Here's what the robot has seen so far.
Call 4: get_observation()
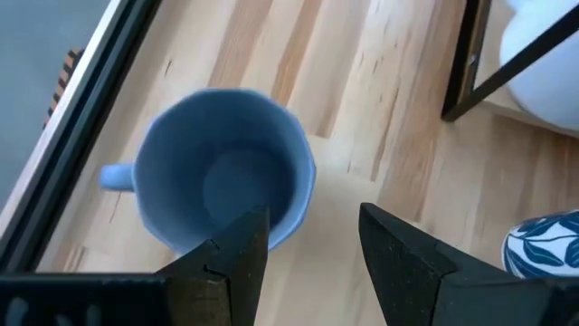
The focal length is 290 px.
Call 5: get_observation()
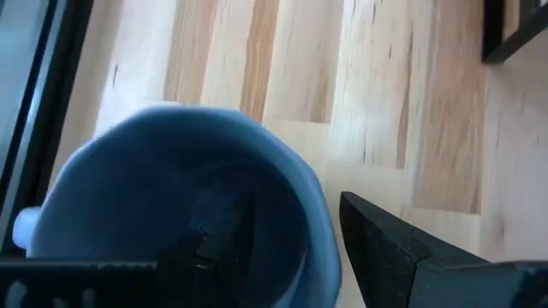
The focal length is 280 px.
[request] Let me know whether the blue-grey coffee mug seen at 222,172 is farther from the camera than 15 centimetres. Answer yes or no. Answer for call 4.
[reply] yes
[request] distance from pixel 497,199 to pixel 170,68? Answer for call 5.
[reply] 21.8 centimetres
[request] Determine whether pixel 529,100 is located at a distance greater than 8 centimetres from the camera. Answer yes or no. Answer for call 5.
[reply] yes
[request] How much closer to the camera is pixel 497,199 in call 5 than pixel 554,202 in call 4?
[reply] 8.6 centimetres
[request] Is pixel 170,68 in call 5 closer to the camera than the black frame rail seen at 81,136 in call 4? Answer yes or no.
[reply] yes
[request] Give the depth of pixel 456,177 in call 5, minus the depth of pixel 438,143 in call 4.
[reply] -8.8 centimetres
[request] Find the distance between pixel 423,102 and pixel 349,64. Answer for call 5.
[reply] 5.0 centimetres
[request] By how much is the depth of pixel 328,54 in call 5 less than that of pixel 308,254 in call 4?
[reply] 4.9 centimetres
